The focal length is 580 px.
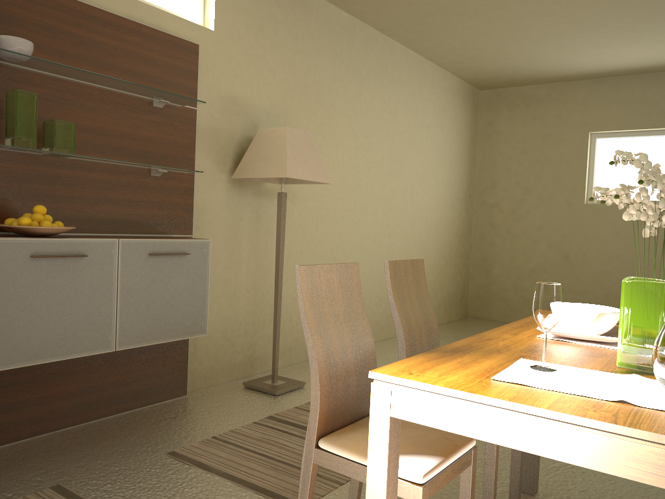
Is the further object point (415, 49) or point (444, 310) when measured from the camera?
point (444, 310)

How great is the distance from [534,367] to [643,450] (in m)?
0.45

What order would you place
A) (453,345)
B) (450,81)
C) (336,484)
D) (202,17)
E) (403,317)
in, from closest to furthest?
(453,345) → (403,317) → (336,484) → (202,17) → (450,81)

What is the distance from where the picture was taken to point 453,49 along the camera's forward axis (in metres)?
5.87

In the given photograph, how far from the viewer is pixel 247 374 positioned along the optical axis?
426cm

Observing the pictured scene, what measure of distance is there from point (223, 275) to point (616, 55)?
461 centimetres

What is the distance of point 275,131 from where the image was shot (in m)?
3.84

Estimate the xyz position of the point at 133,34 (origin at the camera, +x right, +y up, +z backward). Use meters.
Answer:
(-1.13, 1.22, -3.26)

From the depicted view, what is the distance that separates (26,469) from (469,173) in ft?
19.9

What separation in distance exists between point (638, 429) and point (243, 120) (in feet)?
11.3

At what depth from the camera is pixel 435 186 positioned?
6.63m

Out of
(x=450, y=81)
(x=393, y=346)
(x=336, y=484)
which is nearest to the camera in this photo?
(x=336, y=484)

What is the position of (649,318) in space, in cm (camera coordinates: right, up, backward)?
(86, -19, -156)

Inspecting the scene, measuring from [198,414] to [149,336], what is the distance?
637mm

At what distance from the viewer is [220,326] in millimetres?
4007

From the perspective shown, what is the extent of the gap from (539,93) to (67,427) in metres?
6.34

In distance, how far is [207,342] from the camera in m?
3.92

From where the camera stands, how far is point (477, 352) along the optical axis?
5.69ft

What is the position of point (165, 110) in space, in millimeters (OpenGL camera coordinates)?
(-1008, 836, -3472)

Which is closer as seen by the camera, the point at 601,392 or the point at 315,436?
the point at 601,392

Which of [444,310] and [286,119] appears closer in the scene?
[286,119]

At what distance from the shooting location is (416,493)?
5.25 feet

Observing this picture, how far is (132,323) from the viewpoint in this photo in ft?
9.76
